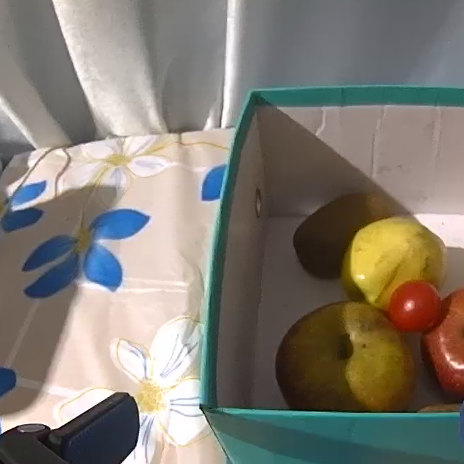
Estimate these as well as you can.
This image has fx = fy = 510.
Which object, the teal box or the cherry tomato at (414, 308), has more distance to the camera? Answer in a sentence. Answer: My answer is the teal box.
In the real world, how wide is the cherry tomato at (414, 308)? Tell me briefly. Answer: Close to 0.028 meters.
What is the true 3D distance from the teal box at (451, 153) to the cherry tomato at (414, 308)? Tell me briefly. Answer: approx 0.131 meters
